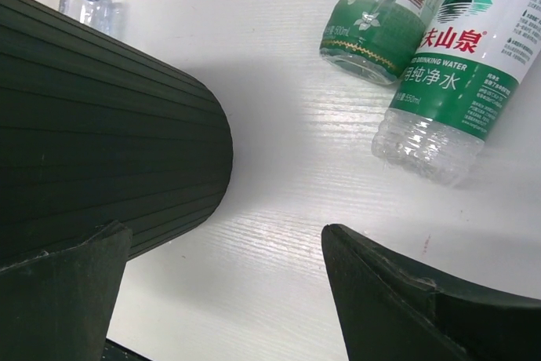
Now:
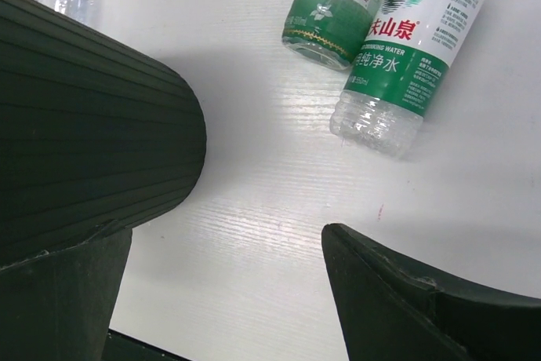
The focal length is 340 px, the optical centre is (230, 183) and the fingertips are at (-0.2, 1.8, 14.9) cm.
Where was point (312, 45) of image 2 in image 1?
[355, 58]
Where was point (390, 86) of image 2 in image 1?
[446, 105]
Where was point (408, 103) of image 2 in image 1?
[469, 125]
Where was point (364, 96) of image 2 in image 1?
[414, 116]
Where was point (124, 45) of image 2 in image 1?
[144, 54]
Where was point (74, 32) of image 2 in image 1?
[86, 41]
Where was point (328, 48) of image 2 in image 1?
[374, 61]
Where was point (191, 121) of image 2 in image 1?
[216, 136]
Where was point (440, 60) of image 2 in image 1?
[509, 76]
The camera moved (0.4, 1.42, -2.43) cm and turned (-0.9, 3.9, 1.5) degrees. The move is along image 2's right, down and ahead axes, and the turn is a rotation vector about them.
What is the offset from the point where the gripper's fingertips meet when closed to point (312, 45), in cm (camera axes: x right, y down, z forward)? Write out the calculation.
Same point in image 1: (355, 58)
Lens distortion: small
With the camera's turn undone = (355, 58) rotated by (0.9, -3.9, -1.5) degrees = (327, 52)
Disparity in x = 327 - 312 = 15 px
Pixels from centre = 327 - 230 = 97 px
Depth = (focal length × move right - pixels from centre × move ahead) / disparity = (340 × 0.4 - 97 × (-2.43)) / 15 = (136 - (-235.71)) / 15 = 371.71 / 15 = 24.8 cm
Right of the camera = (x - centre x) × depth / focal length = (312 - 230) × 24.8 / 340 = 6.0 cm
Down from the camera = (y - centre y) × depth / focal length = (45 - 183) × 24.8 / 340 = -10.1 cm
From the fingertips = (right, down, depth) - fingertips = (6.0, -10.1, 24.8) - (-0.2, 1.8, 14.9) = (6.2, -11.9, 9.9) cm
If I closed now, would that point be between the fingertips? no
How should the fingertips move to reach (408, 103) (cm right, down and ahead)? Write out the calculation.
Same point in image 1: (469, 125)
Lens distortion: small
With the camera's turn undone = (469, 125) rotated by (0.9, -3.9, -1.5) degrees = (435, 116)
Disparity in x = 435 - 408 = 27 px
Pixels from centre = 435 - 230 = 205 px
Depth = (focal length × move right - pixels from centre × move ahead) / disparity = (340 × 0.4 - 205 × (-2.43)) / 27 = (136 - (-498.15)) / 27 = 634.15 / 27 = 23.5 cm
Right of the camera ≈ 12.5 cm
Down from the camera ≈ -5.6 cm
From the fingertips = (right, down, depth) - fingertips = (12.5, -5.6, 23.5) - (-0.2, 1.8, 14.9) = (12.7, -7.4, 8.6) cm
If I closed now, would that point be between the fingertips? no
